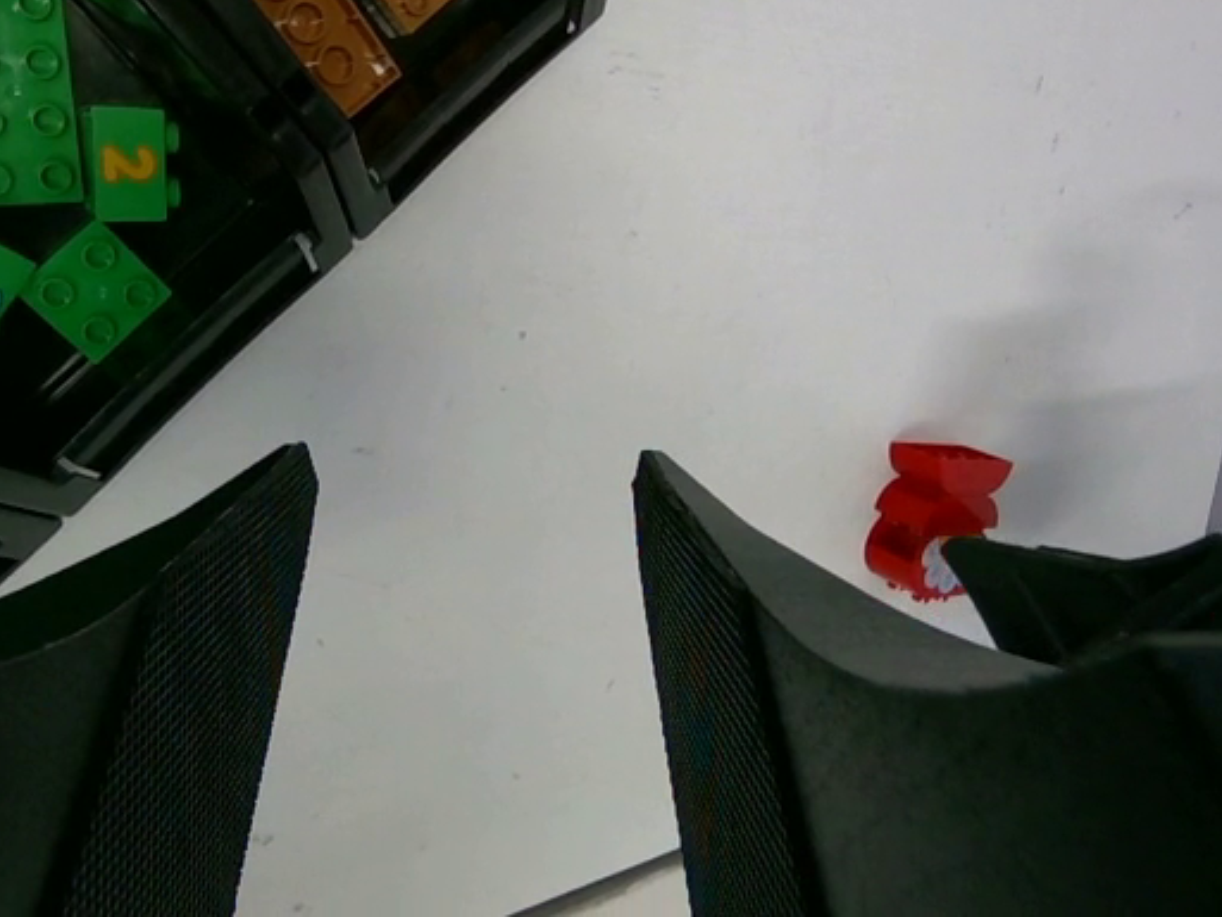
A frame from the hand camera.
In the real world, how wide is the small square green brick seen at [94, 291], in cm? Somewhere near 3.0cm.
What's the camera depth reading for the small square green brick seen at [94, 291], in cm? About 27.3cm.
